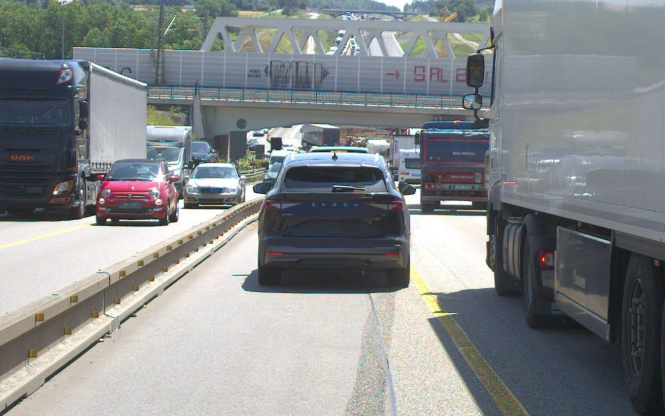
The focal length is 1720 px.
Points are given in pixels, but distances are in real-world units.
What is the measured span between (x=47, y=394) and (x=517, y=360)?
3956mm

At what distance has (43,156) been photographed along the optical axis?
138ft

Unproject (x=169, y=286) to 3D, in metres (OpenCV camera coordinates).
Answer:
(-1.77, 0.85, 18.70)

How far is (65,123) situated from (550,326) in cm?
2855

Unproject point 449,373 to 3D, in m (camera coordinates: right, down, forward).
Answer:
(0.84, 1.19, 12.45)

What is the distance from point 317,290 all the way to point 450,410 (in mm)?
9172

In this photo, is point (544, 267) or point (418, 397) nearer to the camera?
point (418, 397)

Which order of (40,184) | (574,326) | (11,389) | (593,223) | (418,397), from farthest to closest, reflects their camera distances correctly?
1. (40,184)
2. (574,326)
3. (593,223)
4. (418,397)
5. (11,389)

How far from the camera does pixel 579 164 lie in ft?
42.5

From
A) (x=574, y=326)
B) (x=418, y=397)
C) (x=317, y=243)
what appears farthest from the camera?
(x=317, y=243)

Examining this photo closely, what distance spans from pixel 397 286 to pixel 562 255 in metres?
6.14

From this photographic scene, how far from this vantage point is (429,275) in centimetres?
2276

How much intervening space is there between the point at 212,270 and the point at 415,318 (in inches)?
270

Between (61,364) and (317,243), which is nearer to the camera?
(61,364)

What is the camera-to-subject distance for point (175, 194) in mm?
39360

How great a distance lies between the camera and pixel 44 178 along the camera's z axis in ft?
138

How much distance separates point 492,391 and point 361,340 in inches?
130

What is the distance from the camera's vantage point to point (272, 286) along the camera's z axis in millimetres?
20340

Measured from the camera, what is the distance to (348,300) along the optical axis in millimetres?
18874

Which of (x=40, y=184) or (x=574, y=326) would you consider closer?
(x=574, y=326)

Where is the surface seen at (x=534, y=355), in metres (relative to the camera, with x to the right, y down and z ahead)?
(1.61, 1.17, 13.75)

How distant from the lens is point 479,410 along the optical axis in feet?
35.0

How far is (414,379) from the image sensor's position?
1211 cm
